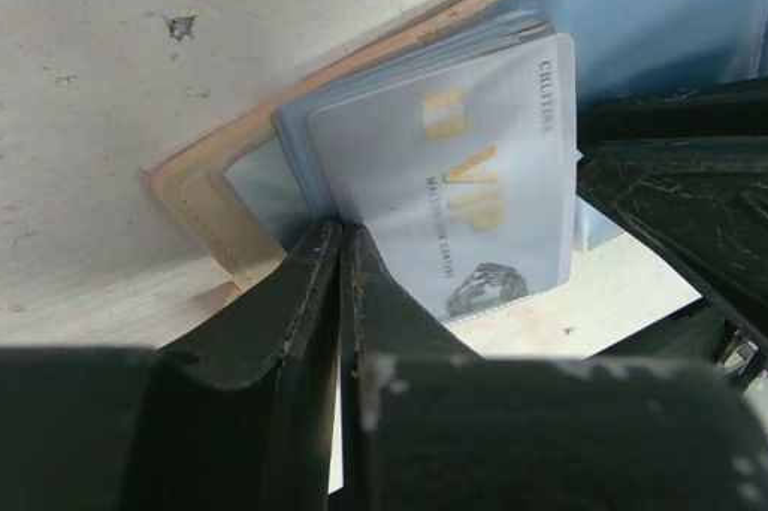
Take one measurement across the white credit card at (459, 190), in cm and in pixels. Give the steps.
Physical size ~ 5.3 cm
Edges: (362, 222), (576, 153)
Size in the image = sqrt((576 - 362)**2 + (222 - 153)**2) = 225 px
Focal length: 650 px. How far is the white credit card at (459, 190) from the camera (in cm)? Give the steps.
Distance from the camera = focal length * physical size / size in the image = 650 * 5.3 / 225 = 15.3 cm
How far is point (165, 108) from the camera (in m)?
0.12
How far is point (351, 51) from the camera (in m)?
0.12
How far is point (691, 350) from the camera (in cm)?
34.1
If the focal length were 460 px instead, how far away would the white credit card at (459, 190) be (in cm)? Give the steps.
Distance from the camera = focal length * physical size / size in the image = 460 * 5.3 / 225 = 10.8 cm
